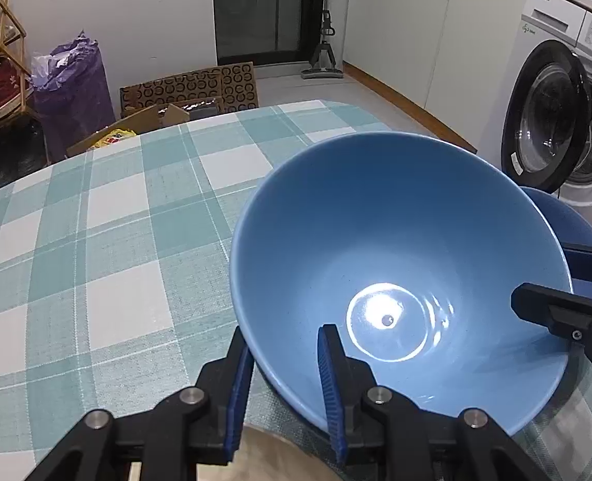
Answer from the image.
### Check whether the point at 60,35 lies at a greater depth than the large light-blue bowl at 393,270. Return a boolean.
True

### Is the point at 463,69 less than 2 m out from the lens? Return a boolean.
True

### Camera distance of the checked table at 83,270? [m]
0.259

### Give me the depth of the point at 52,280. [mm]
247

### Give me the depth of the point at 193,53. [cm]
94.8

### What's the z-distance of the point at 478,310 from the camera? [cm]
17.5

